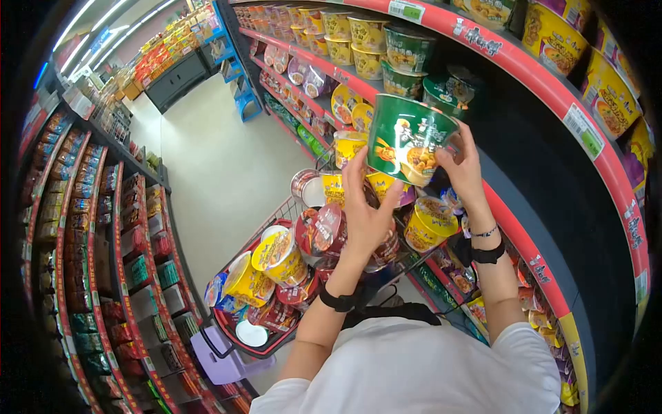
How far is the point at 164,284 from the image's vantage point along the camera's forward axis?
103.9 centimetres

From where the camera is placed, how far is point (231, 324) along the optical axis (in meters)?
0.58

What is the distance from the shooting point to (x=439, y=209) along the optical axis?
52.3 cm

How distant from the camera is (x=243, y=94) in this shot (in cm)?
159.6

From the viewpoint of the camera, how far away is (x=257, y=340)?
1.734ft

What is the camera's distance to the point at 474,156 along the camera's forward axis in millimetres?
262

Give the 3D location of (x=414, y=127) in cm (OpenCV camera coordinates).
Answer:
(9.4, -9.8, 23.8)

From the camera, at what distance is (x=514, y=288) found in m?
0.27

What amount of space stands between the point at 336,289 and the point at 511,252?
496 millimetres

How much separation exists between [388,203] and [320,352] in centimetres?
28.2

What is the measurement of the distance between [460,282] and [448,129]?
80.0 cm

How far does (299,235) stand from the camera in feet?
1.75

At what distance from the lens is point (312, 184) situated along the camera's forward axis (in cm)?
68.8

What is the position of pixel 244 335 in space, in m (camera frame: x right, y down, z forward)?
(-0.291, 0.394, 0.520)

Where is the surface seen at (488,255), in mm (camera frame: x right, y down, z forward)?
(246, 79, 278)

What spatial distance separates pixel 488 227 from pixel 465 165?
0.337 feet
